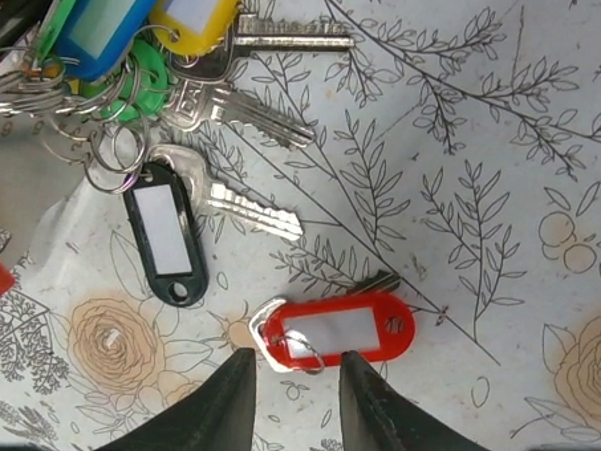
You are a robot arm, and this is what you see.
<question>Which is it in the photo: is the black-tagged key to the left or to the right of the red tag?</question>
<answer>left</answer>
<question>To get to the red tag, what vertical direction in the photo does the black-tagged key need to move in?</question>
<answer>down</answer>
